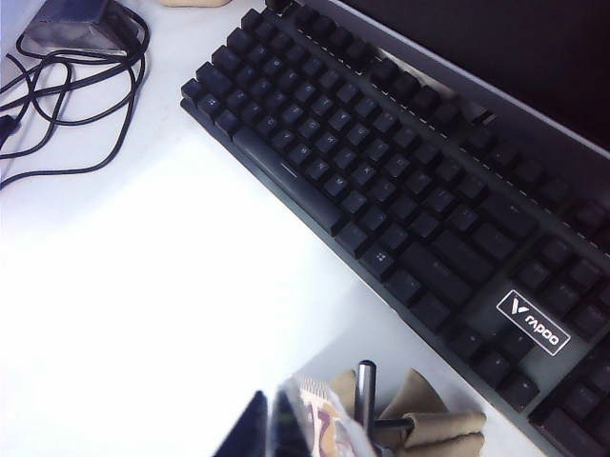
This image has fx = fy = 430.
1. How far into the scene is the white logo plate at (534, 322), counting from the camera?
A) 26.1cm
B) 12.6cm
A) 26.1cm
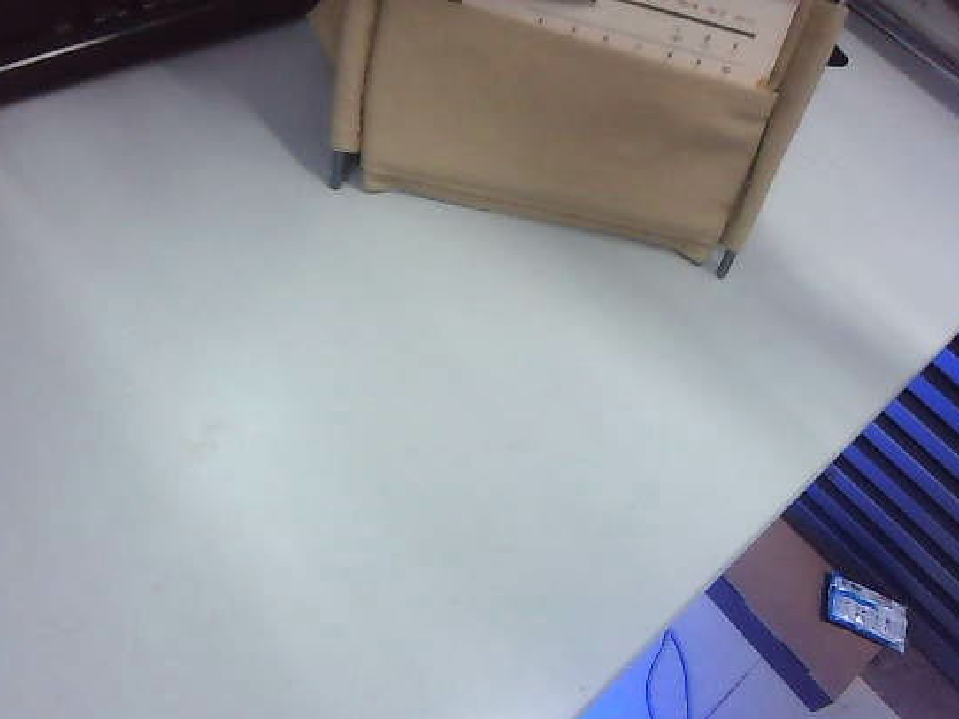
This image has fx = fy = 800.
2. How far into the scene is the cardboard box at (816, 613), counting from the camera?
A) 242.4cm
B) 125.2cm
B) 125.2cm
